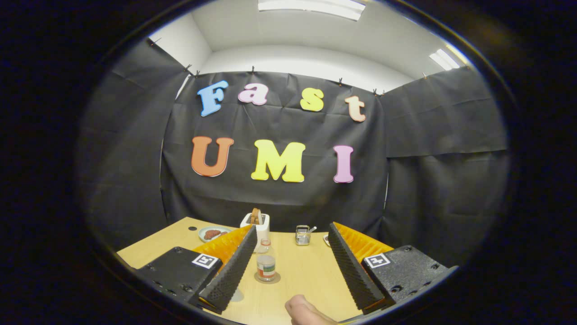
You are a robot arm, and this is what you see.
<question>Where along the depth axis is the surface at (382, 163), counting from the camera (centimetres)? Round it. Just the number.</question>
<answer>103</answer>
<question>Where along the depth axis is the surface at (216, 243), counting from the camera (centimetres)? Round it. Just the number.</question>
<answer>9</answer>
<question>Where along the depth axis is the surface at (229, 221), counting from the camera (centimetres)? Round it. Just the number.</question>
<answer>86</answer>
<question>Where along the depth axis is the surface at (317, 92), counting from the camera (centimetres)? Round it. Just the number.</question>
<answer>107</answer>
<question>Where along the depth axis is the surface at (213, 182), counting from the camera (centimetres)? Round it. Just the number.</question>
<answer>88</answer>
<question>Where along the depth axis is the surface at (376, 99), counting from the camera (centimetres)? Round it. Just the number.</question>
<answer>111</answer>
